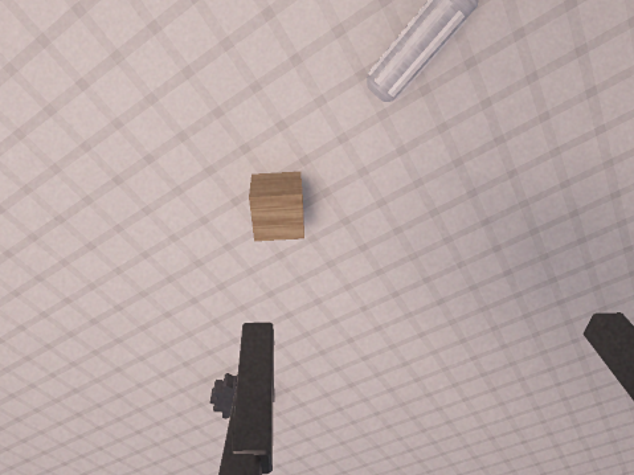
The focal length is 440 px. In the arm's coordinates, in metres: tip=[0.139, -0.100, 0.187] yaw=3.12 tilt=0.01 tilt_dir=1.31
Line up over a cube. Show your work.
Cube: pixel (277, 207)
Going straight down, the gripper lands at: (345, 103)
Gap right in the picture ≈ -0.038 m
Gap up in the picture ≈ -0.046 m
Picture right, in the arm's axes = (cos(yaw), sin(yaw)) = (cos(3.12), sin(3.12)) = (-1.000, 0.022)
Picture up, in the arm's axes = (-sin(yaw), cos(yaw)) = (-0.022, -1.000)
Move = gap right × picture right + gap up × picture up = -0.038 × (-1.000, 0.022) + (-0.046) × (-0.022, -1.000) = (0.039, 0.045) m
New position = tip + move = (0.139, -0.100) + (0.039, 0.045) = (0.178, -0.055) m
Length of the move = √(0.039² + 0.045²) = 0.060 m
Already lined up (within 0.02 m)? 0.060 ≥ 0.02, so no
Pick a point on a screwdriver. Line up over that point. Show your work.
Screwdriver: pixel (450, 7)
Going straight down, the gripper lands at: (345, 103)
Gap right in the picture ≈ 0.042 m
Gap up in the picture ≈ 0.047 m
Picture right, in the arm's axes = (cos(yaw), sin(yaw)) = (cos(3.12), sin(3.12)) = (-1.000, 0.022)
Picture up, in the arm's axes = (-sin(yaw), cos(yaw)) = (-0.022, -1.000)
Move = gap right × picture right + gap up × picture up = 0.042 × (-1.000, 0.022) + 0.047 × (-0.022, -1.000) = (-0.043, -0.046) m
New position = tip + move = (0.139, -0.100) + (-0.043, -0.046) = (0.096, -0.146) m
Length of the move = √((-0.043)² + (-0.046)²) = 0.063 m
Already lined up (within 0.02 m)? 0.063 ≥ 0.02, so no
